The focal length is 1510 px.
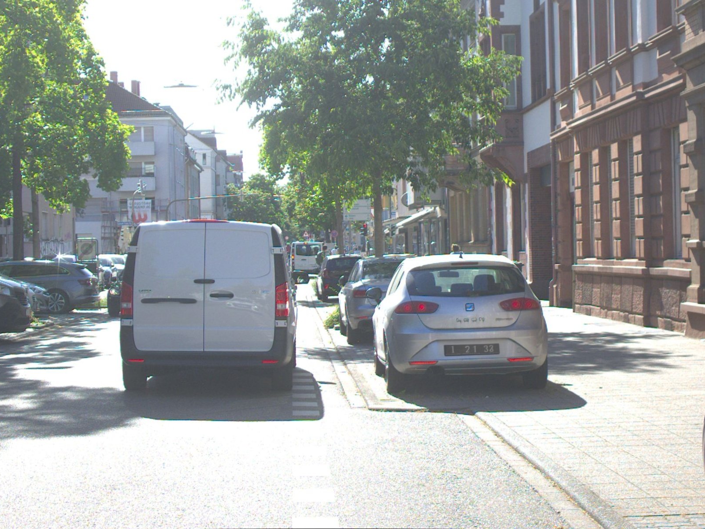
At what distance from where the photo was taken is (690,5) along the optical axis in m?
26.0

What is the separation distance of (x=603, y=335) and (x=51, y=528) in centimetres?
1789

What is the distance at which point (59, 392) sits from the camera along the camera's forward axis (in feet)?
54.3

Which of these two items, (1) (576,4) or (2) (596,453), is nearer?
(2) (596,453)

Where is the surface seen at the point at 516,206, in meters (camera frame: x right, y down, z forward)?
(5.13, -1.80, 47.35)

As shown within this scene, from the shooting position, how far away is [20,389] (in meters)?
17.1

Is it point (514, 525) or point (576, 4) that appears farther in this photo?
point (576, 4)

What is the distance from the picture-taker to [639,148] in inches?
1140

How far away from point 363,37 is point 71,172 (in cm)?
1905

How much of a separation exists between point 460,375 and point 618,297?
15347 mm

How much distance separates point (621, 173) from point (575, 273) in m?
5.62

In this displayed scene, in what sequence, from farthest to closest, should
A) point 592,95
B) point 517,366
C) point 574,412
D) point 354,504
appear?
point 592,95
point 517,366
point 574,412
point 354,504

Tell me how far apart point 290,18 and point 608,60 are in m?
6.80

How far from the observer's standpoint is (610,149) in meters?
31.0

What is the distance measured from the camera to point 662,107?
88.7 feet

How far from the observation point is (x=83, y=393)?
53.7 ft

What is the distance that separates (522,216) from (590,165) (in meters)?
11.7

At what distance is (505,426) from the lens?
12.9m

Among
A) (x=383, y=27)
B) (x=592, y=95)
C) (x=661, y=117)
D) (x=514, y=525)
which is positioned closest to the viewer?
(x=514, y=525)

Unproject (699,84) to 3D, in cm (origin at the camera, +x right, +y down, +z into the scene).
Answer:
(561, -288, 2451)

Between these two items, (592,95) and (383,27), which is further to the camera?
(592,95)

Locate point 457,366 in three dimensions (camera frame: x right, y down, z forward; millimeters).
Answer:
(1077, 1041, 15580)

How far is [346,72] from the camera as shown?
29.6 meters
